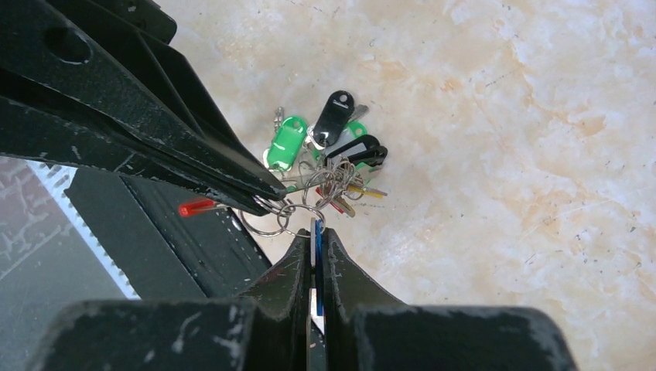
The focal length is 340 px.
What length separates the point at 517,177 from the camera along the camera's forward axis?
0.879 feet

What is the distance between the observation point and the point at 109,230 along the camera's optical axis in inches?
11.83

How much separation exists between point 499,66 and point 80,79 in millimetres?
274

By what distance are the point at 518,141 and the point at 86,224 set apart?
0.38m

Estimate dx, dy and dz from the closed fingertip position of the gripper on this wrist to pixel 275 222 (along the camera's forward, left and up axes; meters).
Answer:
(0.143, 0.042, -0.010)

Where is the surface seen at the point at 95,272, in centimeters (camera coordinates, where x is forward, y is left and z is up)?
(30.7, 21.6, -7.8)

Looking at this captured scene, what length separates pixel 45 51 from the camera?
0.08 m

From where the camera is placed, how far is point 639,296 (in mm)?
267

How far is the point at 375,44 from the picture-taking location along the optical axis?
26.9 cm

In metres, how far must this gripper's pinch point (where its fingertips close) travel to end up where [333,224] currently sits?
0.14

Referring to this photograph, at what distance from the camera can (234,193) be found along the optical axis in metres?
0.12

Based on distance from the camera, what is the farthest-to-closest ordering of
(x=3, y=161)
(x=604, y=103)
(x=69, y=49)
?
1. (x=3, y=161)
2. (x=604, y=103)
3. (x=69, y=49)

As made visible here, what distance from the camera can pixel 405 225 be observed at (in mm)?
280

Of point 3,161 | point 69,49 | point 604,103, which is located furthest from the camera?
point 3,161

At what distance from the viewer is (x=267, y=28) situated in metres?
0.28

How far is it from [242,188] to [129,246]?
23.6 cm

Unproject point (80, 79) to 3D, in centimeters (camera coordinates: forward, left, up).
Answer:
(8.6, 6.4, 2.8)

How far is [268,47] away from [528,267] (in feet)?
0.92

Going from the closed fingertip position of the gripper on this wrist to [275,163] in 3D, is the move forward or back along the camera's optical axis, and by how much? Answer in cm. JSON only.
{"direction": "forward", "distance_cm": 13.4}

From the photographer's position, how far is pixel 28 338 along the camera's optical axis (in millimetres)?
320

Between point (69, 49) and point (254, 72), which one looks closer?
point (69, 49)

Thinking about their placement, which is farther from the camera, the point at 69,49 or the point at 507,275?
the point at 507,275

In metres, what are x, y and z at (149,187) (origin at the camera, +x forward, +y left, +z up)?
(0.296, 0.159, 0.000)

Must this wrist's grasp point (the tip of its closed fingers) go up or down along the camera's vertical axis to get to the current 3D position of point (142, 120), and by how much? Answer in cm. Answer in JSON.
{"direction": "up", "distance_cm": 4.0}

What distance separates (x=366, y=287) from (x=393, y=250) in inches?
8.18

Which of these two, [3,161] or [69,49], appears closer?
[69,49]

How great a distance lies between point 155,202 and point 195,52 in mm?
136
